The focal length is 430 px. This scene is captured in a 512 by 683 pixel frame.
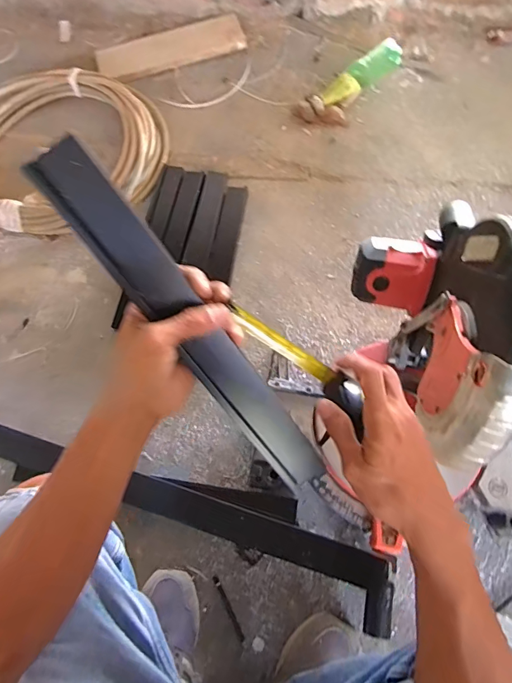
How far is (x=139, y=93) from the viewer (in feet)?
3.18

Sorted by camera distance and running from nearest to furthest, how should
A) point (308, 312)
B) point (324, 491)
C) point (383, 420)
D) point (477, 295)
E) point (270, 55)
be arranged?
point (383, 420) → point (477, 295) → point (324, 491) → point (308, 312) → point (270, 55)

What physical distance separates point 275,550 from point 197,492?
0.510 feet

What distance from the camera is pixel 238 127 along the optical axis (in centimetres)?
97.8

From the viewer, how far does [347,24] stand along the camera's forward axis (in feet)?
3.53

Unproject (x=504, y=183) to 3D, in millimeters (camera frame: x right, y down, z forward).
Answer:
(519, -331, 906)

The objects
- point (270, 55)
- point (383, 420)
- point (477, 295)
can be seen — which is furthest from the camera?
point (270, 55)

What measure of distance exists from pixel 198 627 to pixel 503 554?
48.6 centimetres

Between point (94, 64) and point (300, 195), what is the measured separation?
627 millimetres

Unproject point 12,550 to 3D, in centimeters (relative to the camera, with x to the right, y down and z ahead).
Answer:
(-19.3, 16.5, 34.2)

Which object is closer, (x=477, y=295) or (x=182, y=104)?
(x=477, y=295)

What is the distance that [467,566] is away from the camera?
330 millimetres

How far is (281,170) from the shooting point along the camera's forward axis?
0.93 m

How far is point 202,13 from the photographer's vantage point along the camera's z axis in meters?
1.08

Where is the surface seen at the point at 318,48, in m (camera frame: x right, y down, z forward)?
(0.149, -0.698, 1.035)

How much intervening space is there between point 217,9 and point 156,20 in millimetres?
156

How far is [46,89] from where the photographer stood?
998 millimetres

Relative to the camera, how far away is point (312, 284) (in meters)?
0.85

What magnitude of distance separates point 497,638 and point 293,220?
2.470 feet

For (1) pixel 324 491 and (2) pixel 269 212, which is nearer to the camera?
(1) pixel 324 491

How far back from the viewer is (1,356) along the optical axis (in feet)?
2.69

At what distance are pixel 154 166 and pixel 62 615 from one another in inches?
32.94

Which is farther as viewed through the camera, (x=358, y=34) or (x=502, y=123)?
(x=358, y=34)
